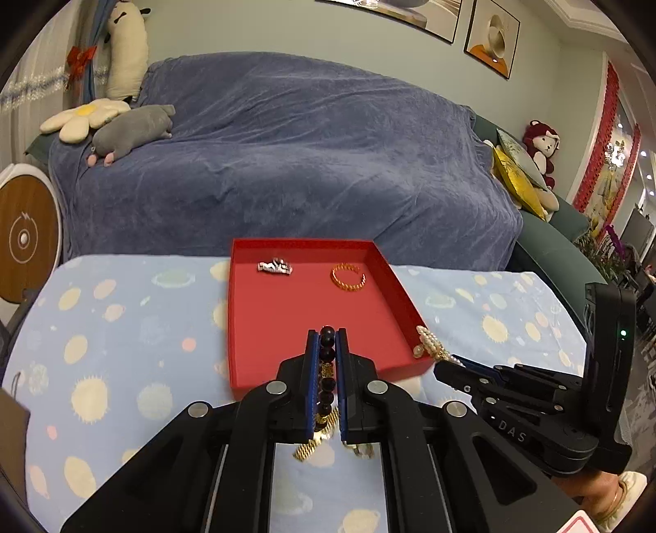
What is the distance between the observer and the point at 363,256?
0.455 meters

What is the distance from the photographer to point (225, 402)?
0.232 m

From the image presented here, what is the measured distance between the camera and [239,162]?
779mm

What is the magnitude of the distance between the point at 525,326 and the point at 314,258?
472 millimetres

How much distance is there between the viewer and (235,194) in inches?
29.81

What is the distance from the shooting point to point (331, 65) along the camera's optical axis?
1.045m

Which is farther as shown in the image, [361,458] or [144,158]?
[144,158]

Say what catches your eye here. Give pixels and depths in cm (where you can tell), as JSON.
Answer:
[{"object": "red box", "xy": [246, 328], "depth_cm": 31.0}, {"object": "gold watch strap", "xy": [308, 451], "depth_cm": 21.1}, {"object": "blue blanket", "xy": [287, 144], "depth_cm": 97.3}, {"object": "dark bead bracelet", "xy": [327, 349]}]

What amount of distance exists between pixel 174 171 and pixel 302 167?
0.451 m

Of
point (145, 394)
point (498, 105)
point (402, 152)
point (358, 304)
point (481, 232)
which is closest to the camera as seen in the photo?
point (145, 394)

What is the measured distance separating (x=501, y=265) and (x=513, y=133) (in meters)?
1.387

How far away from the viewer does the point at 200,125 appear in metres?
0.946

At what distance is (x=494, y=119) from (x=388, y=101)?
1.061 meters

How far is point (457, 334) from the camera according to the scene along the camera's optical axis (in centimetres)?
36.6

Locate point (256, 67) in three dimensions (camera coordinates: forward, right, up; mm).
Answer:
(959, -381, 1091)

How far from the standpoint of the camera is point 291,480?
0.603 ft

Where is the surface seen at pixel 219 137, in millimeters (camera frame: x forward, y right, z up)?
(934, -486, 615)

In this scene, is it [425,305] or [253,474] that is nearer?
[253,474]
